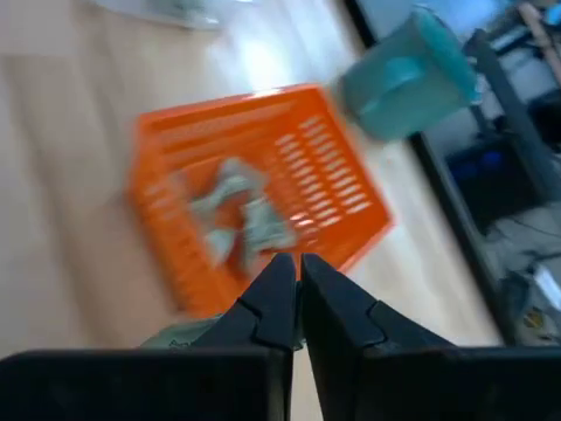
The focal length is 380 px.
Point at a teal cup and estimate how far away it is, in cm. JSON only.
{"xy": [409, 83], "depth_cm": 34.1}
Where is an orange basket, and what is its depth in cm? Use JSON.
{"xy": [277, 129], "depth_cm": 27.9}
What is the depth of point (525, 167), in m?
2.27
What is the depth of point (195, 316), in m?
0.20
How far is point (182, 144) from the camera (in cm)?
20.4
